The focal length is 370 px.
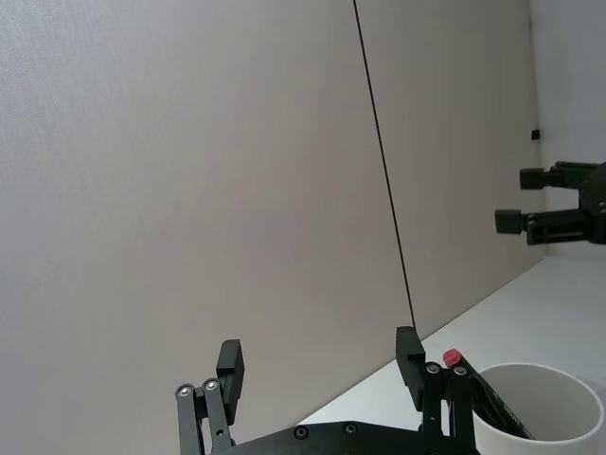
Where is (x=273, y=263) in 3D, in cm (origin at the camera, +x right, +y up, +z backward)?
(-3.6, -4.8, -43.2)

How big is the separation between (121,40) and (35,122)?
10.4 cm

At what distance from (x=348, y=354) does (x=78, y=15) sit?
0.47m

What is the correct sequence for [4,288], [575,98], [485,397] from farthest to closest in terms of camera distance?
[575,98] → [4,288] → [485,397]

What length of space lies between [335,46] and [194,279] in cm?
32.5

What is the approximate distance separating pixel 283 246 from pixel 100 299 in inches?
7.67

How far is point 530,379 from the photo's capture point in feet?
0.98

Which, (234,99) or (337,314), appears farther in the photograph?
(337,314)

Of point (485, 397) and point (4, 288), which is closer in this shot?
point (485, 397)

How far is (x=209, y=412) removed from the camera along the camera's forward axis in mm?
149

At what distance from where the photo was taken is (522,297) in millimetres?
656

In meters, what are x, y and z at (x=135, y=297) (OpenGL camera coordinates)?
(-0.160, -0.072, -0.353)

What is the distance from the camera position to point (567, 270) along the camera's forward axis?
70.8cm

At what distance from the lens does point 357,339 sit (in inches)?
20.08

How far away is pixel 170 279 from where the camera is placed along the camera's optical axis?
370mm

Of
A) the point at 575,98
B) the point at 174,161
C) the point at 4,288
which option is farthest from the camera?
the point at 575,98

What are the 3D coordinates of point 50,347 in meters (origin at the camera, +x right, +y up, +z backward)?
(-0.218, -0.108, -0.317)

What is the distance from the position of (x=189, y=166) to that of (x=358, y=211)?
0.23 metres

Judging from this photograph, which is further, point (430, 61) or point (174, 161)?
point (430, 61)

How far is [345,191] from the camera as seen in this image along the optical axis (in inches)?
19.12

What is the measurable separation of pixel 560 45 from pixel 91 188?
0.77 metres

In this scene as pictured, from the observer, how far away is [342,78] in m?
0.47

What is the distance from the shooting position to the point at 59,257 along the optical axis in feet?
1.04
